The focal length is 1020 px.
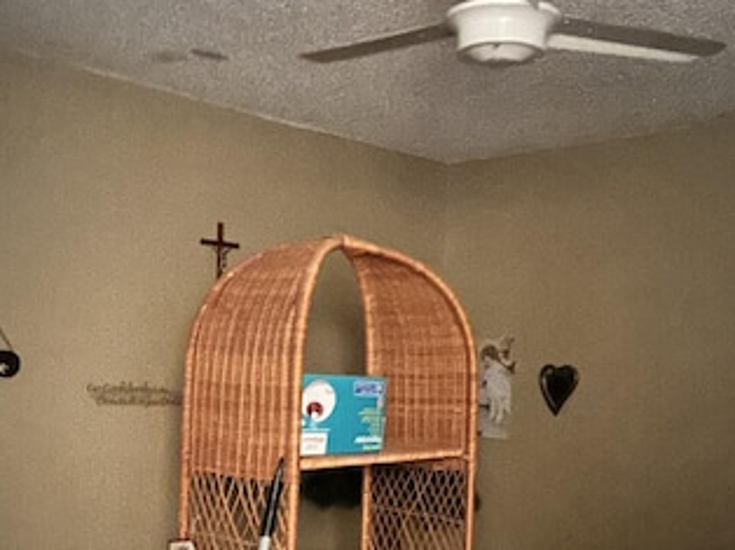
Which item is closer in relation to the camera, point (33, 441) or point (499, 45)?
point (499, 45)

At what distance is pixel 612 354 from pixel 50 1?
5.86 ft

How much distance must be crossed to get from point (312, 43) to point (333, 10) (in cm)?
22

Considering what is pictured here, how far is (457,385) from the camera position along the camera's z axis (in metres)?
2.73

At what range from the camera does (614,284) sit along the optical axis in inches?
118

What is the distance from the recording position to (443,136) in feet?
10.3

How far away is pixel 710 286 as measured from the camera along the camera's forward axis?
9.10 feet

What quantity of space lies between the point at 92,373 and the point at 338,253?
875 mm

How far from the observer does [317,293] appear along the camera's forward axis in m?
3.06

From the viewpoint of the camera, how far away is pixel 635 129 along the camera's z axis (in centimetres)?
293

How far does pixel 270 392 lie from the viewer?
224cm

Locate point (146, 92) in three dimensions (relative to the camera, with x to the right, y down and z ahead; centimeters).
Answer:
(-56, -46, 267)

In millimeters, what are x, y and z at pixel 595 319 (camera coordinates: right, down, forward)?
(676, 134, 3023)

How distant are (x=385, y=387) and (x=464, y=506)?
1.40ft

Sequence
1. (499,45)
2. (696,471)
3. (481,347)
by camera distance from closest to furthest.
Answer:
(499,45)
(696,471)
(481,347)

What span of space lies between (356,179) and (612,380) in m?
0.99

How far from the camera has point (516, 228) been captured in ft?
10.8

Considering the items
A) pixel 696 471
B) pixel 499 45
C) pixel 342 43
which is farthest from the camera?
pixel 696 471

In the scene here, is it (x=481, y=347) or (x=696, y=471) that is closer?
(x=696, y=471)

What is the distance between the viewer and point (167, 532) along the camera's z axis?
2.65m

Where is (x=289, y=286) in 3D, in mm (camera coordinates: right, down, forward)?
(-174, 28, 2280)

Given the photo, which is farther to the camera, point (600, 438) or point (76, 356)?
point (600, 438)

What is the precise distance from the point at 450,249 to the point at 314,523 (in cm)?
104
